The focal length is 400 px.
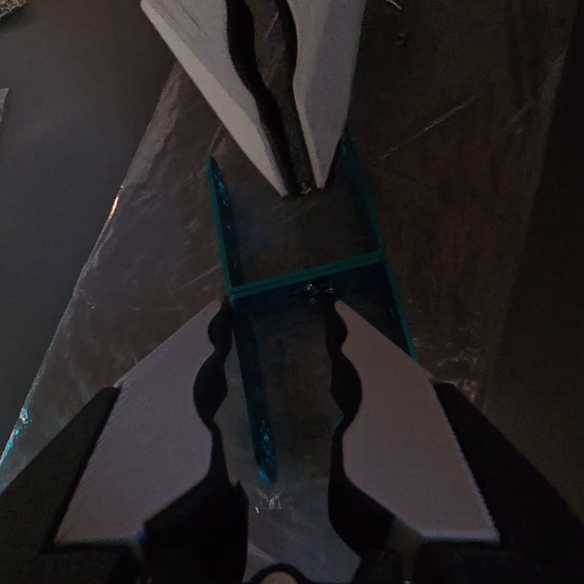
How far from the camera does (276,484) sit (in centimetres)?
13.5

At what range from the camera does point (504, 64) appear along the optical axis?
18.4 cm

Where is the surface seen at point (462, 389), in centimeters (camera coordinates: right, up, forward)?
(6.1, -3.6, 13.9)

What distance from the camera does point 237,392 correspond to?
0.494 ft

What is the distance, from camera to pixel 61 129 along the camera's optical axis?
213 millimetres

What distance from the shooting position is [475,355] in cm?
14.3

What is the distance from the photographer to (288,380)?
0.149m

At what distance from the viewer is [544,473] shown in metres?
0.126

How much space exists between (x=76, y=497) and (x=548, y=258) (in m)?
0.165

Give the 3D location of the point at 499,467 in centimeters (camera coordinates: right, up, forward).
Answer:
(3.9, -3.4, 7.1)

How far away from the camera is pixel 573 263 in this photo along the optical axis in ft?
0.490

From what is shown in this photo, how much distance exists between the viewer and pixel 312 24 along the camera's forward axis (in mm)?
107

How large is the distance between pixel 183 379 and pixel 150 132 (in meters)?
0.153

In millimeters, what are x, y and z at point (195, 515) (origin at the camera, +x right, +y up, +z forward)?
(-17, -39, 64)

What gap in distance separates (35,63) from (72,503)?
0.833 feet
